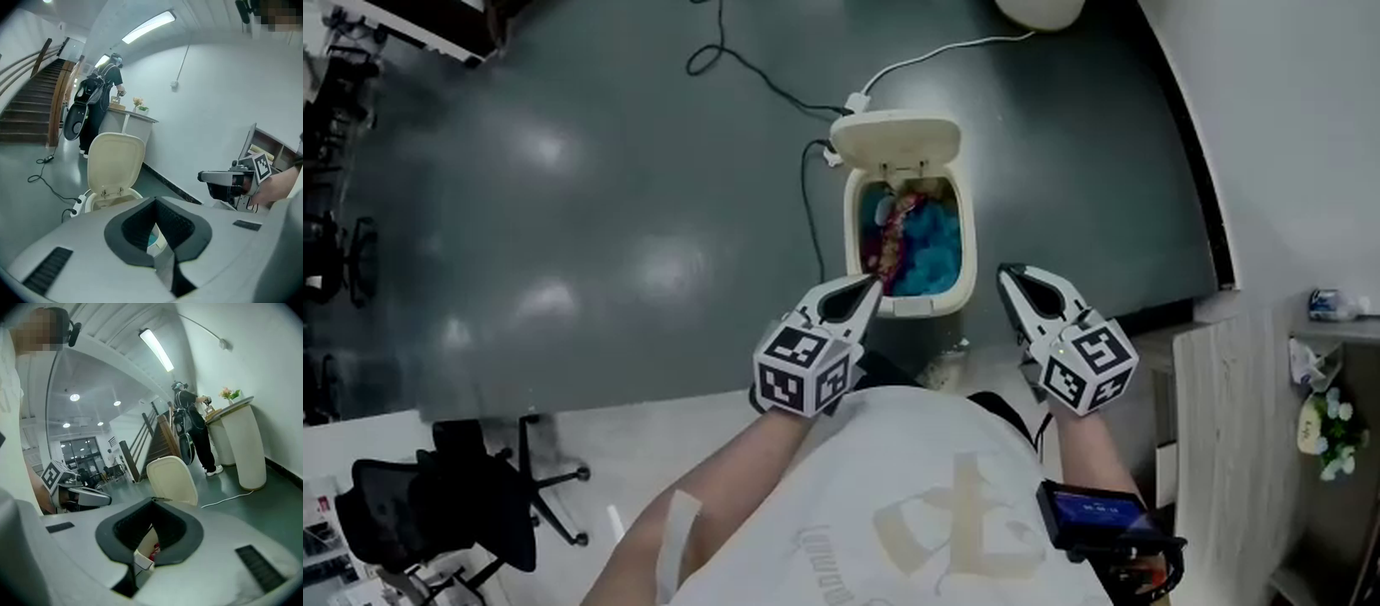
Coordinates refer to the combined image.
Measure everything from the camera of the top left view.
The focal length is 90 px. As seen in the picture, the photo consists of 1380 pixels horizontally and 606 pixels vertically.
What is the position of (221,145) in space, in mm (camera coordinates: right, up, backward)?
(765, 69, -817)

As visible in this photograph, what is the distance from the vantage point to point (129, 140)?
31.0 cm

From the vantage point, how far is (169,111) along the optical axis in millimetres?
1248

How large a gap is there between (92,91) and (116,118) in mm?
625

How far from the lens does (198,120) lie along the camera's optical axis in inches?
38.52

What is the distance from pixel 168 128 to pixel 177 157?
1.467 ft

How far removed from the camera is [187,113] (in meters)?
1.07

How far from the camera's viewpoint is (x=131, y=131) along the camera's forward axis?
1030 millimetres

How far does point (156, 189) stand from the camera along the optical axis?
1.13m

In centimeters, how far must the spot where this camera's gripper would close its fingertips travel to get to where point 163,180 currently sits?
124.1

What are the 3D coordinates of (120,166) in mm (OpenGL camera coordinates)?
(-117, -58, -332)

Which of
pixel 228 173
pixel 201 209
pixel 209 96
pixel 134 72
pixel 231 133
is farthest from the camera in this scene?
pixel 134 72

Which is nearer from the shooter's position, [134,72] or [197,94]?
[197,94]

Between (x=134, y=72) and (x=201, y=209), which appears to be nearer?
(x=201, y=209)

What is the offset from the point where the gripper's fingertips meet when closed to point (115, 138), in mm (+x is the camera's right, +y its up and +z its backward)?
(-129, 94, -168)

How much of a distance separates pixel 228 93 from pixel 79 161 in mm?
2166

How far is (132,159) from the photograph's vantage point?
1.140ft

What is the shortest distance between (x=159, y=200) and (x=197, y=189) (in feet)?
3.69

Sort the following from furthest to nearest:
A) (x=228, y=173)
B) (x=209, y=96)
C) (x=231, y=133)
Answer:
(x=209, y=96)
(x=231, y=133)
(x=228, y=173)

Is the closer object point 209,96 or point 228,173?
point 228,173

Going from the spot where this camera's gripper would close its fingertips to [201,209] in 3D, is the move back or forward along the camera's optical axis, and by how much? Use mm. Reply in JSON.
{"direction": "back", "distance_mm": 44}

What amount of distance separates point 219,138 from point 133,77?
92.60 inches

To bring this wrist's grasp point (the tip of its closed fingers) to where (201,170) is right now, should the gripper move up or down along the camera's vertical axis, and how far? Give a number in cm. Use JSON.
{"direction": "down", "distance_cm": 17.0}

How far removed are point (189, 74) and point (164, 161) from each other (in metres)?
1.37

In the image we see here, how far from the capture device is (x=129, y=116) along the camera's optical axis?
1.01m

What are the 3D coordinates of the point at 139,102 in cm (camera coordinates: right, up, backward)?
(-21.7, 90.5, -151.0)

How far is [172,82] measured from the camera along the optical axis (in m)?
1.15
